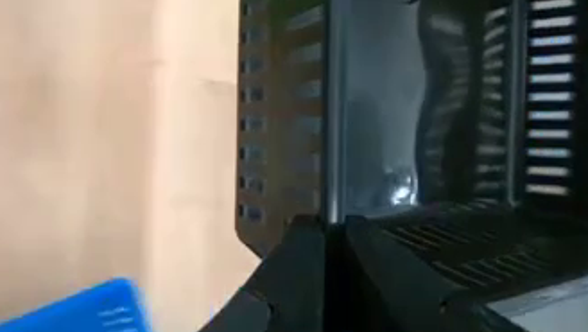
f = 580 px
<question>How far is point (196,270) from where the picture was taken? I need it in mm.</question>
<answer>443</answer>
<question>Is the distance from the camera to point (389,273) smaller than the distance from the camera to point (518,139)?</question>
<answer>Yes</answer>
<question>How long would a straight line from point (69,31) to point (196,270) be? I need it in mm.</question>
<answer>206</answer>
